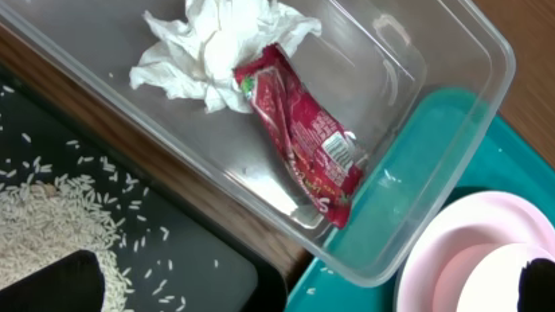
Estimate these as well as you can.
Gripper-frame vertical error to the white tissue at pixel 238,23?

0.006 metres up

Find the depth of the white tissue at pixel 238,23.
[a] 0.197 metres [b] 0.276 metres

b

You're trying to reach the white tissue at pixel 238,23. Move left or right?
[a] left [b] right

a

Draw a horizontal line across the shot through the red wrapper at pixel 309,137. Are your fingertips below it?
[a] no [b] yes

b

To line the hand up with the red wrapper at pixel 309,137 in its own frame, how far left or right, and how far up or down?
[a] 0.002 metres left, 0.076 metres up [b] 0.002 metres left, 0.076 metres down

b

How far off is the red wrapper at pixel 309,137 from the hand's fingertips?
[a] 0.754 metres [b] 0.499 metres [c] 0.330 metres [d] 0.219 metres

d

